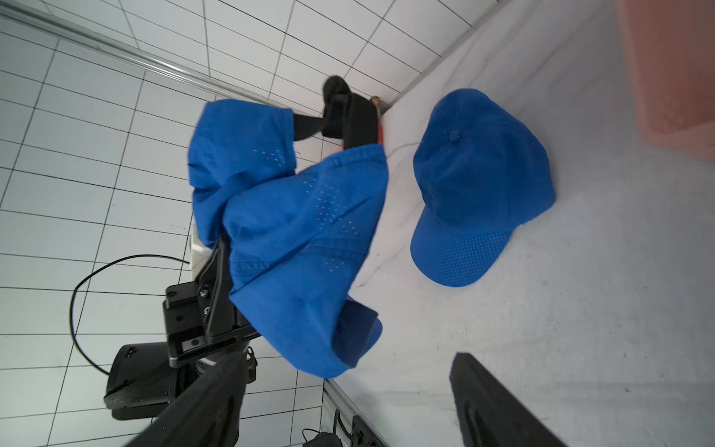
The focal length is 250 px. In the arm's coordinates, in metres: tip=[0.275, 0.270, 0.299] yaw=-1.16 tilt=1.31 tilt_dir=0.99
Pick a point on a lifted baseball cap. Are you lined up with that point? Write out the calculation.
Lifted baseball cap: pixel (295, 231)
Spot straight below the gripper: (658, 367)
Gap right in the picture ~ -0.039 m
Gap up in the picture ~ 0.066 m
Picture right, in the arm's axes = (cos(yaw), sin(yaw)) = (cos(-1.16), sin(-1.16)) = (0.399, -0.917)
Picture up, in the arm's axes = (-sin(yaw), cos(yaw)) = (0.917, 0.399)
Move = gap right * picture right + gap up * picture up = -0.039 * (0.399, -0.917) + 0.066 * (0.917, 0.399) = (0.045, 0.062) m
New position = tip + move = (0.275, 0.270) + (0.045, 0.062) = (0.320, 0.332) m
Length of the move = sqrt(0.045**2 + 0.062**2) = 0.077 m
Lined up (within 0.02 m)? 0.077 >= 0.02, so no
